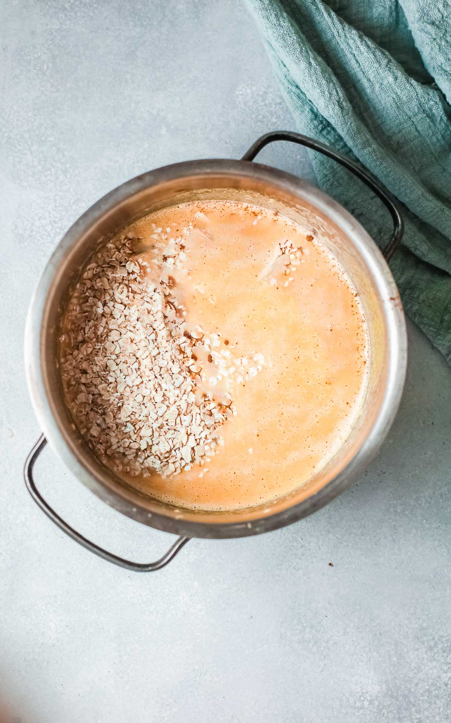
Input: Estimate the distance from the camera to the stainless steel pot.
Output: 42.0 centimetres.
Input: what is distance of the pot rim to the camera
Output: 41.6 centimetres.
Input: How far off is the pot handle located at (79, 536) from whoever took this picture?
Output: 42.8 centimetres.
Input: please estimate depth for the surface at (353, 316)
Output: 44.1 centimetres.
